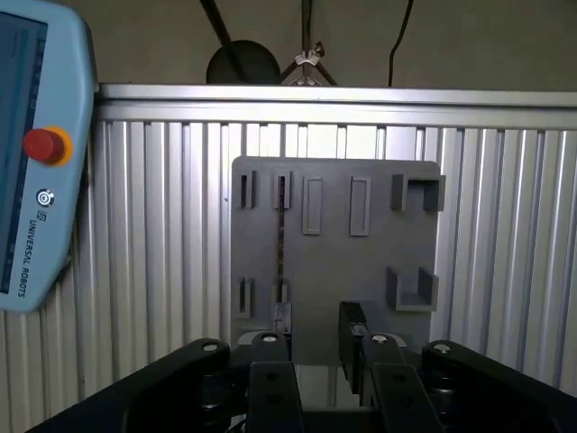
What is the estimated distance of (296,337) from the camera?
37.4cm

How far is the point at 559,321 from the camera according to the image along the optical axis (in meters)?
0.367

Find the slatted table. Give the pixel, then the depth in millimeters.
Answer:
(163, 271), 377 millimeters

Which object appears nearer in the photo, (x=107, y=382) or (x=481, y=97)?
(x=481, y=97)

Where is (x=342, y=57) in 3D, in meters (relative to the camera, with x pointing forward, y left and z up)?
(1.088, -0.163, 0.500)

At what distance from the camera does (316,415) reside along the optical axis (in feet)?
0.271

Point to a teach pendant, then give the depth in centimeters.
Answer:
[36, 153], 30.9 centimeters

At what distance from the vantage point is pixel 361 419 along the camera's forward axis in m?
0.083

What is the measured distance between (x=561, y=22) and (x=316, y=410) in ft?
4.684

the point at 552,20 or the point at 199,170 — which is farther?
the point at 552,20

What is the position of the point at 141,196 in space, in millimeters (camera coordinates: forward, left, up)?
(369, 154, 25)

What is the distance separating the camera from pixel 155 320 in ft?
1.256

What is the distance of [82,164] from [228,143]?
0.139 metres

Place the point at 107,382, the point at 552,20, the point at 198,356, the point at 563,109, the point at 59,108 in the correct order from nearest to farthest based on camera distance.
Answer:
1. the point at 198,356
2. the point at 59,108
3. the point at 563,109
4. the point at 107,382
5. the point at 552,20

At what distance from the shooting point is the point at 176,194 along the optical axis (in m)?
0.369

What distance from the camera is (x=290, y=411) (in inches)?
2.96

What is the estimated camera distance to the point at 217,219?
1.213 ft

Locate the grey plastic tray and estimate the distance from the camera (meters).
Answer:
(343, 262), 0.363 meters

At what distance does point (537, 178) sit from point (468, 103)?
0.104 metres

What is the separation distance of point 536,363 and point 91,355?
479 mm
